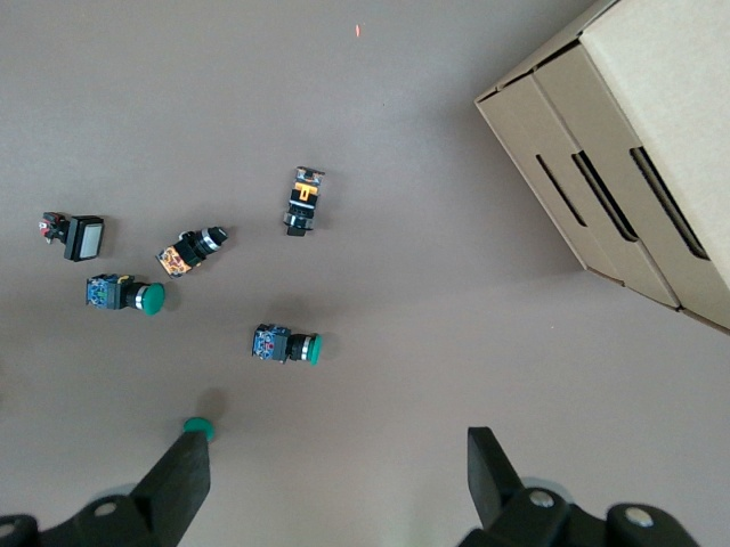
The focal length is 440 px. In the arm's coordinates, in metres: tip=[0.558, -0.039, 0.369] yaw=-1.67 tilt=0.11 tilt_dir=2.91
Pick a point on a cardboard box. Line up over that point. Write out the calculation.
Cardboard box: at (624, 137)
Spot straight below the gripper: (359, 256)
Gap right in the picture ≈ 0.169 m
Gap up in the picture ≈ 0.116 m
Picture right, in the arm's axes = (cos(yaw), sin(yaw)) = (cos(-1.67), sin(-1.67)) = (-0.099, -0.995)
Picture up, in the arm's axes = (-sin(yaw), cos(yaw)) = (0.995, -0.099)
Move = gap right * picture right + gap up * picture up = 0.169 * (-0.099, -0.995) + 0.116 * (0.995, -0.099) = (0.099, -0.180) m
Target = tip + move = (0.558, -0.039) + (0.099, -0.180) = (0.657, -0.219) m
Length of the move = sqrt(0.099^2 + (-0.180)^2) = 0.205 m
Lined up already (within 0.02 m)? 0.205 >= 0.02, so no
